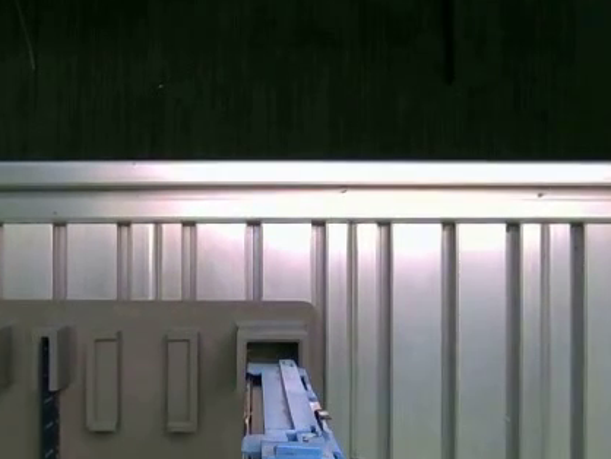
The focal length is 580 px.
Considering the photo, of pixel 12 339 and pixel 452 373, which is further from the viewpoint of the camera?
pixel 452 373

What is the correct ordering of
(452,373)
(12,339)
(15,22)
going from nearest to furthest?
(12,339) → (452,373) → (15,22)

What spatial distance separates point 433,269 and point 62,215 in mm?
230

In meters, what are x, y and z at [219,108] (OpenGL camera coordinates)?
(-0.175, 0.245, -1.179)

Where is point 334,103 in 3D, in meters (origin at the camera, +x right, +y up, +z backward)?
(0.056, 0.255, -1.196)

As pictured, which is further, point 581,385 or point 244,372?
point 581,385

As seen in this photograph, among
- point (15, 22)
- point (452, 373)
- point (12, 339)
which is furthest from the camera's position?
point (15, 22)

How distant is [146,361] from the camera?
0.33 meters

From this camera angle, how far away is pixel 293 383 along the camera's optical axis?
0.697ft

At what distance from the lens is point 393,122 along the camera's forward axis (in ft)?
3.95

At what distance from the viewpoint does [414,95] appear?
121.0 cm

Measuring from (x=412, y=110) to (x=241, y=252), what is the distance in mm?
929

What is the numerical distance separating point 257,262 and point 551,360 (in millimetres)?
190

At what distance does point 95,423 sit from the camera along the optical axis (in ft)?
1.05

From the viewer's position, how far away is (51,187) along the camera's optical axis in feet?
1.12

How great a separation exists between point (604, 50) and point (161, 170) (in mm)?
1190

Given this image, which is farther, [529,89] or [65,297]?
[529,89]

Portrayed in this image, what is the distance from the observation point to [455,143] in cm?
121.2

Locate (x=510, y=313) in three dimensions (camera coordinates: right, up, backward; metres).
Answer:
(0.125, -0.052, -0.364)

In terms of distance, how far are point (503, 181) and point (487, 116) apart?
2.993 feet

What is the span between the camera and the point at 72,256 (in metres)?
0.34

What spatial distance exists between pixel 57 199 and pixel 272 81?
89.6 cm

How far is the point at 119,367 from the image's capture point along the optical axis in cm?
32.7
